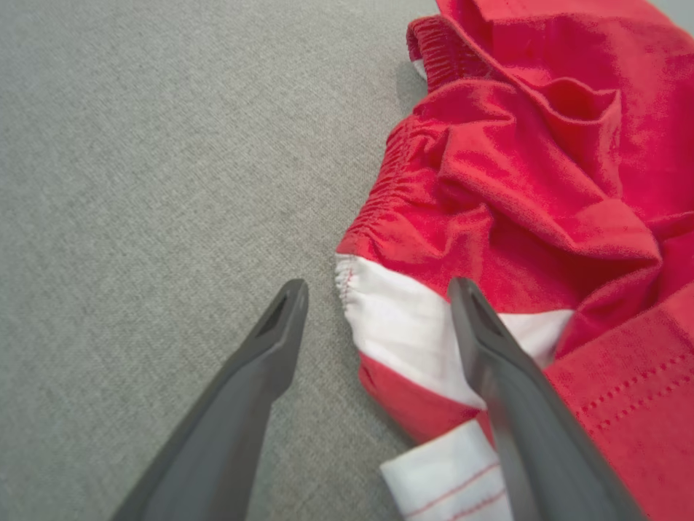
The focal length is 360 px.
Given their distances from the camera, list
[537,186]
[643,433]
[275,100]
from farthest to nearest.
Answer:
1. [275,100]
2. [537,186]
3. [643,433]

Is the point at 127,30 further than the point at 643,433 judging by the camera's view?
Yes

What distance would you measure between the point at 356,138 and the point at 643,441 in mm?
148

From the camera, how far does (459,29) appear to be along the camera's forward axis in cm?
12.6

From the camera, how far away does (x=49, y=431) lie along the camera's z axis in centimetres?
11.6

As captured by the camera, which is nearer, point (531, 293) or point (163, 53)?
point (531, 293)

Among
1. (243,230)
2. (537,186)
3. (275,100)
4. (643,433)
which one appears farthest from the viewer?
(275,100)

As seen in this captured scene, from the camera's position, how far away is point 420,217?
112 mm

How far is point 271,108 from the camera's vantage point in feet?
0.57

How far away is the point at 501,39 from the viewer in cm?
12.0

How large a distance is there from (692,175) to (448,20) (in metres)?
0.10

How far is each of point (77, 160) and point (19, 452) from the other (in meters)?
0.11

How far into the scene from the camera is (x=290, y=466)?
10.7 centimetres

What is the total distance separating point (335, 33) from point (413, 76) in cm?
5.8

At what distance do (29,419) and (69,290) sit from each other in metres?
0.04

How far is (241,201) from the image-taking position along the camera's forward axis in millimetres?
147

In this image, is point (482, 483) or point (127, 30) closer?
point (482, 483)

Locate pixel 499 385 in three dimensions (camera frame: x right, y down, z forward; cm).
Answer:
(3.1, 2.5, 7.1)

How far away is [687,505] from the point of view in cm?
6.9

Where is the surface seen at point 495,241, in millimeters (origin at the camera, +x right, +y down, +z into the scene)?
(45, -6, 106)

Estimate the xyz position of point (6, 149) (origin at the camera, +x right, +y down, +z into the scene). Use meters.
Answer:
(-0.150, -0.049, 0.160)

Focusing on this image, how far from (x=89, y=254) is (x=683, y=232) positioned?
0.20 meters

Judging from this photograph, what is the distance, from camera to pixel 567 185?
101 millimetres
